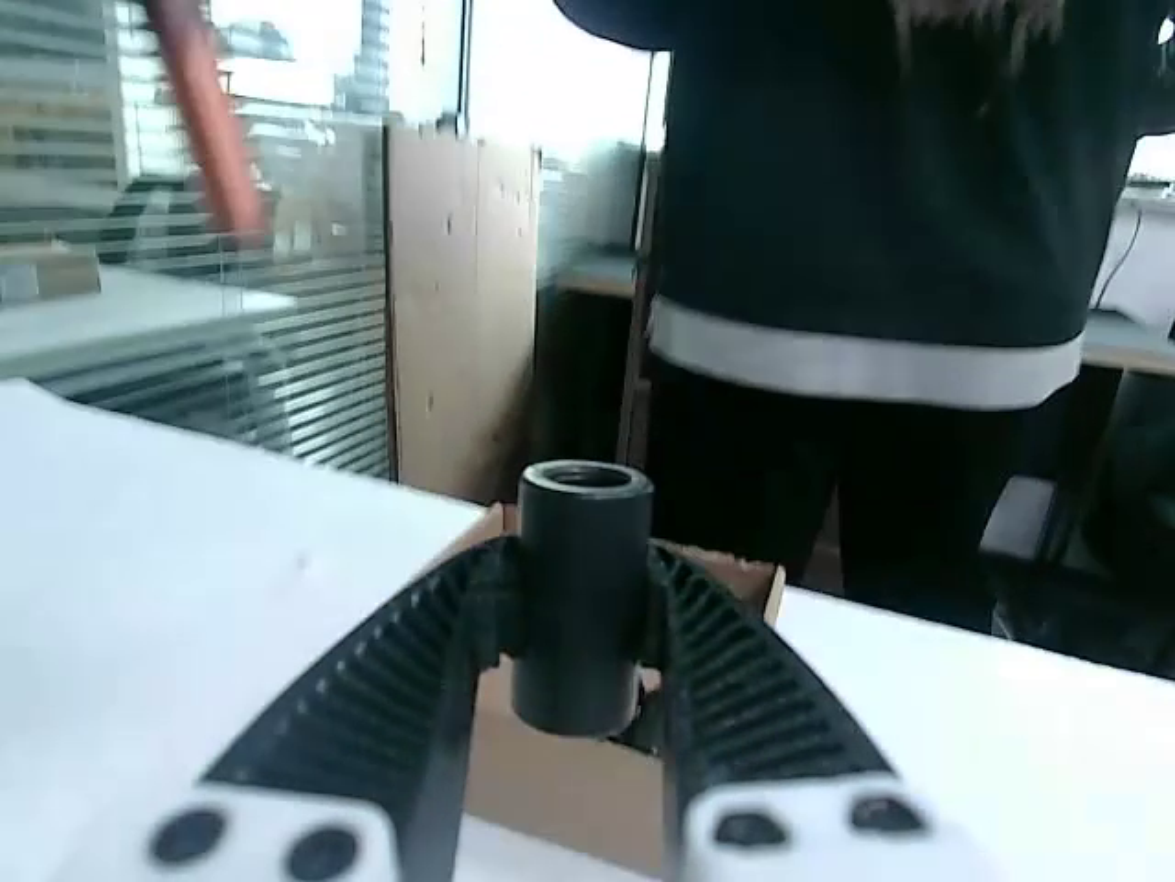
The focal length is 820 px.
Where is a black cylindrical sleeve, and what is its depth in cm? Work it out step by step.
Position in the image: (586, 588)
Edges: (579, 735), (587, 462)
Size in the image = sqrt((587 - 579)^2 + (735 - 462)^2) = 273 px
True size: about 4.5 cm
Distance from the camera = focal length * true size / size in the image = 820 * 4.5 / 273 = 13.5 cm
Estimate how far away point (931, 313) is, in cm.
67.3
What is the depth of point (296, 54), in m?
0.963
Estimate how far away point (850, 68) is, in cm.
62.6
